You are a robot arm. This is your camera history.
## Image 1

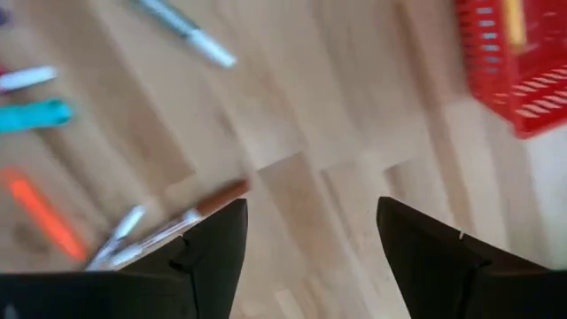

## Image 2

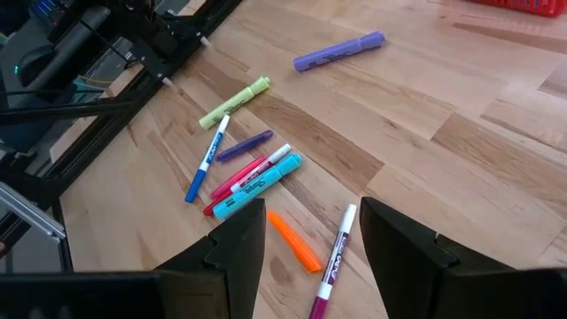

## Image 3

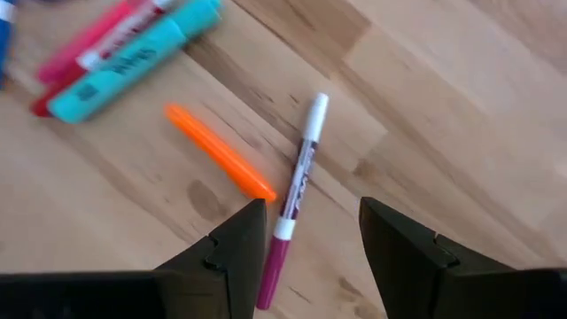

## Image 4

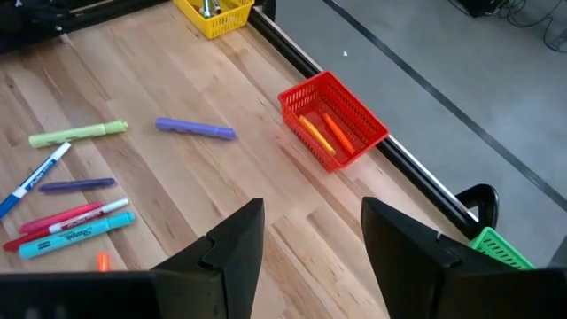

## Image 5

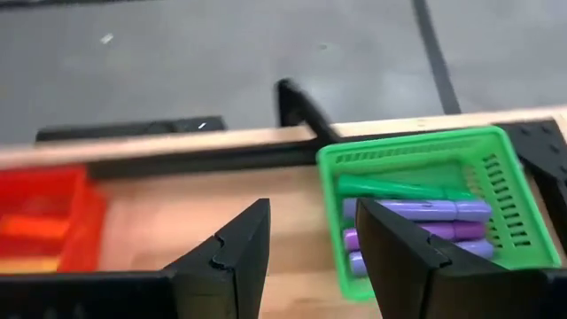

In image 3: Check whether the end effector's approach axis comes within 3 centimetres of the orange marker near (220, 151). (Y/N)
N.
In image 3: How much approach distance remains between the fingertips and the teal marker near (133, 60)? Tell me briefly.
8.6 centimetres forward.
